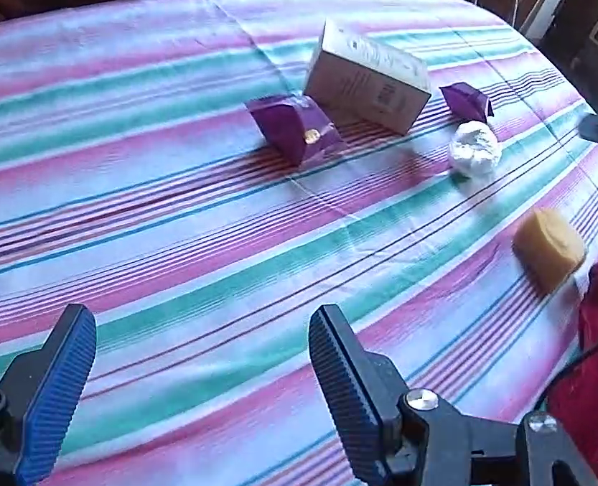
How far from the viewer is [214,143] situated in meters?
0.29

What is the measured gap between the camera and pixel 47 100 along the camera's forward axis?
26.2cm

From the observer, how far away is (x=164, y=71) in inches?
12.34

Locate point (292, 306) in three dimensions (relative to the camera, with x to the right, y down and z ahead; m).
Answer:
(-0.003, 0.035, 0.246)

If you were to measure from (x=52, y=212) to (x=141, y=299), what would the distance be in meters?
0.07

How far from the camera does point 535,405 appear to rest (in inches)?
10.25

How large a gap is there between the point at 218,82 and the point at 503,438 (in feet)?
1.03

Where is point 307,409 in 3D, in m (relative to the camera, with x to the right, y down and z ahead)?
(0.007, 0.085, 0.217)

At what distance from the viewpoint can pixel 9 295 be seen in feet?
0.62

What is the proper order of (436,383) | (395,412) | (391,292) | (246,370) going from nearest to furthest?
(395,412), (246,370), (436,383), (391,292)

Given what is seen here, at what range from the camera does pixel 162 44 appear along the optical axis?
33.1cm

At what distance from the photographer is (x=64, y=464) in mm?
160

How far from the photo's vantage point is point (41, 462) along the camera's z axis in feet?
0.22

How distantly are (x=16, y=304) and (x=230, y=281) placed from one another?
0.12 metres

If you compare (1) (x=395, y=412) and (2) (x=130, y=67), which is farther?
(2) (x=130, y=67)

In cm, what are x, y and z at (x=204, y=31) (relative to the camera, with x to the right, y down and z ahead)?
(-7.9, -18.8, 35.6)

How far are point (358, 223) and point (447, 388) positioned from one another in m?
0.12

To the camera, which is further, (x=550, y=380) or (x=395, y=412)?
(x=550, y=380)

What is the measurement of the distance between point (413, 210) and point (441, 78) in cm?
21.0

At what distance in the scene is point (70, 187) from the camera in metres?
0.24

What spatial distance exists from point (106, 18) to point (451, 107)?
1.105ft

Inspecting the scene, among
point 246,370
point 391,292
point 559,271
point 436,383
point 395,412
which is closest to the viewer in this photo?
point 395,412

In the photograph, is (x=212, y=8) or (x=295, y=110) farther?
(x=212, y=8)
